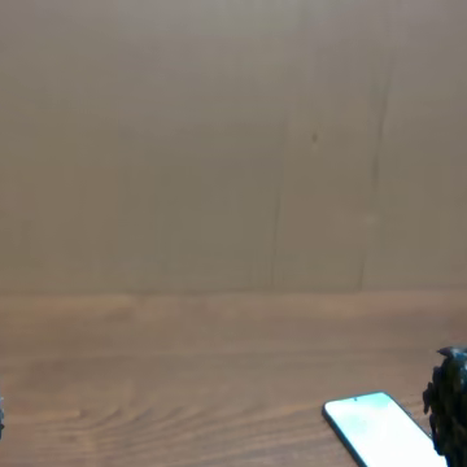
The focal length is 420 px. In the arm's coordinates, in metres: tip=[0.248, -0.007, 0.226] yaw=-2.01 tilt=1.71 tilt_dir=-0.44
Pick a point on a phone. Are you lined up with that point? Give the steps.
Phone: pixel (387, 441)
Where the gripper would land if it went straight down: below the picture
Gap right in the picture ≈ 0.171 m
Gap up in the picture ≈ 0.213 m
Picture right, in the arm's axes = (cos(yaw), sin(yaw)) = (cos(-2.01), sin(-2.01)) = (-0.425, -0.905)
Picture up, in the arm's axes = (-sin(yaw), cos(yaw)) = (0.905, -0.425)
Move = gap right · picture right + gap up · picture up = 0.171 · (-0.425, -0.905) + 0.213 · (0.905, -0.425) = (0.120, -0.245) m
Goal = tip + move = (0.248, -0.007) + (0.120, -0.245) = (0.368, -0.252) m
Length of the move = √(0.120² + (-0.245)²) = 0.273 m
Lined up (within 0.02 m)? 0.273 ≥ 0.02, so no
